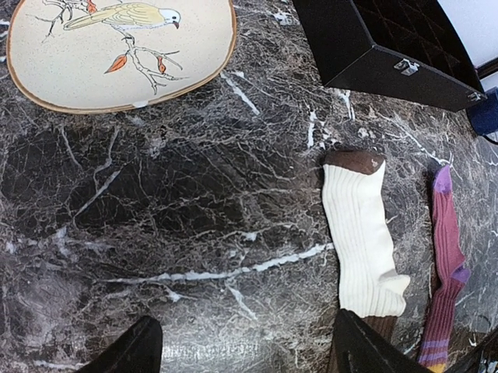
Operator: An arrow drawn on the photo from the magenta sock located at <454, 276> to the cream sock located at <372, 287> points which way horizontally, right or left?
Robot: Left.
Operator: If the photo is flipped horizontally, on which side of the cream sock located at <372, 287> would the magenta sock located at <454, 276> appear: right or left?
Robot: Left.
